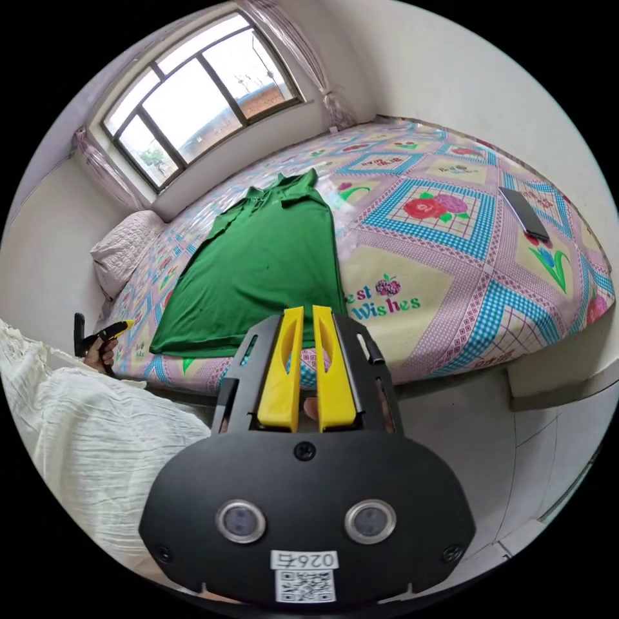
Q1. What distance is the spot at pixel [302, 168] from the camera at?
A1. 31.7 inches.

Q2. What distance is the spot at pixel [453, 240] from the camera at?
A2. 11.0 inches.

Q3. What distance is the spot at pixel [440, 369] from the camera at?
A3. 9.4 inches.

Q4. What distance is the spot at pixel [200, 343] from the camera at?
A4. 15.5 inches.

